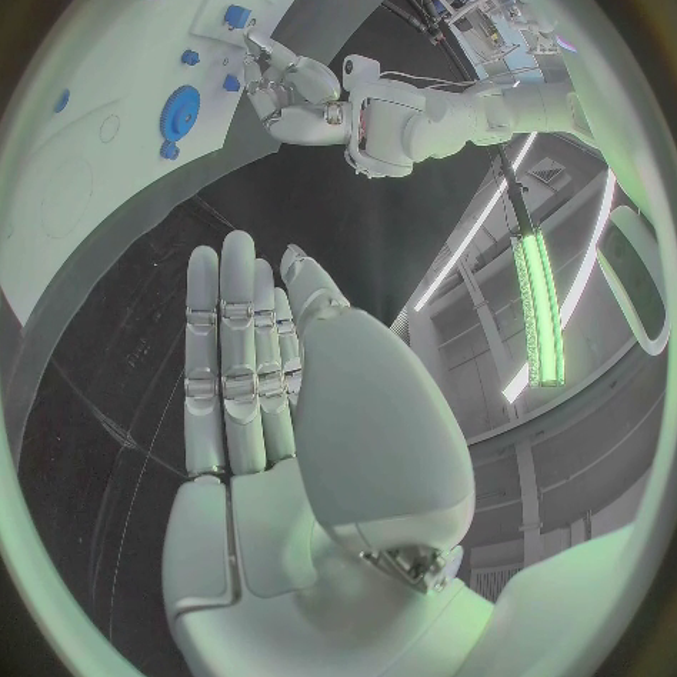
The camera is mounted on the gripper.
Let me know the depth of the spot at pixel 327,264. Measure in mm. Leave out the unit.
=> 1186
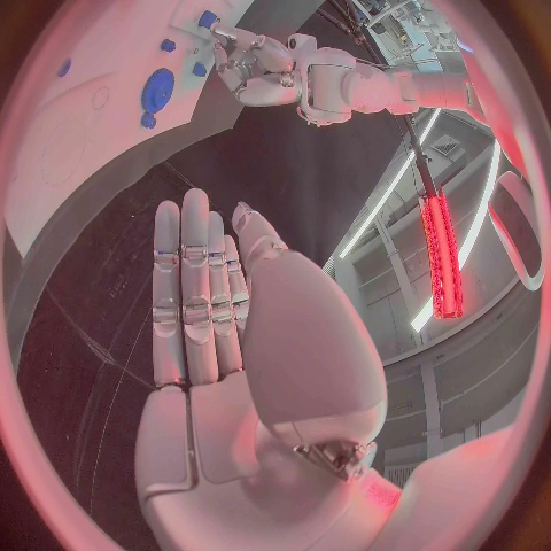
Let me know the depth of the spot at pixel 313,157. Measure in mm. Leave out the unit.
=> 974
